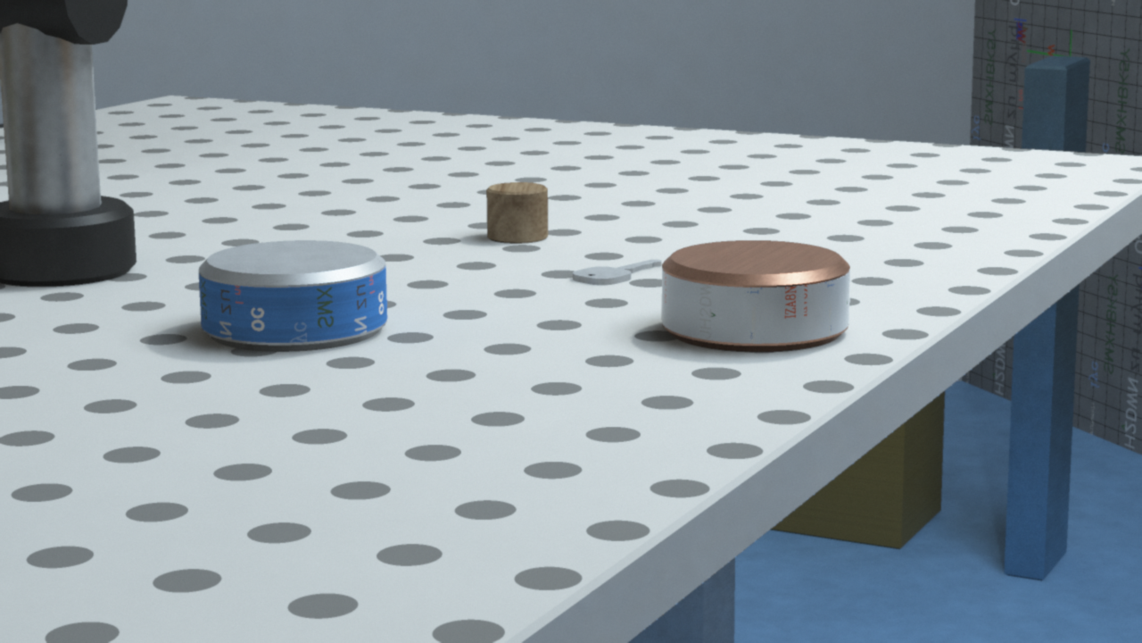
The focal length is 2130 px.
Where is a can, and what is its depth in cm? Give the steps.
Pixel: (293, 296)
Edge pixels: (200, 299), (386, 292)
Span in pixels = √((386 - 200)² + (299 - 292)²) = 186 px
Real span ≈ 8.3 cm
Distance = focal length · real span / span in pixels = 2130 · 8.3 / 186 = 95.0 cm
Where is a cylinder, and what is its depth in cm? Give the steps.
Pixel: (517, 212)
Edge pixels: (517, 182), (517, 243)
Span in pixels = 243 - 182 = 61 px
Real span ≈ 3.4 cm
Distance = focal length · real span / span in pixels = 2130 · 3.4 / 61 = 118.7 cm
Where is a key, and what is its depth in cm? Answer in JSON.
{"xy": [611, 272], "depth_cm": 108.6}
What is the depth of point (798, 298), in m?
0.93
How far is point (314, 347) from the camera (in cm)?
94.7
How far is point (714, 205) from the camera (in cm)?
128.8
